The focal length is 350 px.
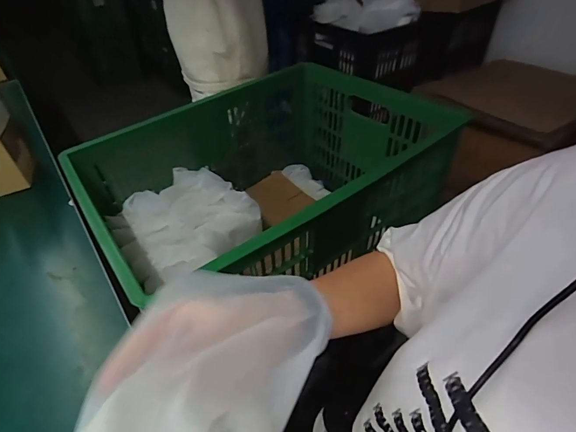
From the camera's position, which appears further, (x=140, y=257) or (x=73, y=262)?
(x=140, y=257)

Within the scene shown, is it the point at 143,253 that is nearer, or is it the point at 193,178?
the point at 143,253

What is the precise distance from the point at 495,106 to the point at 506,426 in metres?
1.40

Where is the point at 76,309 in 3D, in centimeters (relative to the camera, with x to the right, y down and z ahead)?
(-31.6, 13.9, 48.8)

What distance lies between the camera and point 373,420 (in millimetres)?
306

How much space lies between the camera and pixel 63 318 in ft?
1.59

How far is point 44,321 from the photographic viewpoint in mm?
482

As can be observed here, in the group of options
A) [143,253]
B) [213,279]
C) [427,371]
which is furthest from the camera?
[143,253]

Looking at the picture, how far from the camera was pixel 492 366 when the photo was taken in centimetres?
21.3

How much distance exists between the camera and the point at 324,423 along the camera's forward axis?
442mm

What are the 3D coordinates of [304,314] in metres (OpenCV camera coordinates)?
(0.012, 0.081, 0.291)

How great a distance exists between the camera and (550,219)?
0.21m

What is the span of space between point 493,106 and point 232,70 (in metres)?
0.96

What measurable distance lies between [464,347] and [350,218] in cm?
35.5

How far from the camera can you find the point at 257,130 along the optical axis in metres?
0.93

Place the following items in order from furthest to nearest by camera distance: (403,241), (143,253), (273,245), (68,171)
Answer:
(143,253) > (68,171) > (273,245) > (403,241)

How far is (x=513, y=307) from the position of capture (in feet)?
0.69

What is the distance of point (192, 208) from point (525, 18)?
3.934 feet

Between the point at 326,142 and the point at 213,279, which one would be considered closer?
the point at 213,279

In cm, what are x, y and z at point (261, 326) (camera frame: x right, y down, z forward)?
(-2.1, 8.3, 26.0)

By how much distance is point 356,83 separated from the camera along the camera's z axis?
80.3 centimetres

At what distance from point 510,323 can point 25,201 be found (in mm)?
785

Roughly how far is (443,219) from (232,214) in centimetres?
47.2
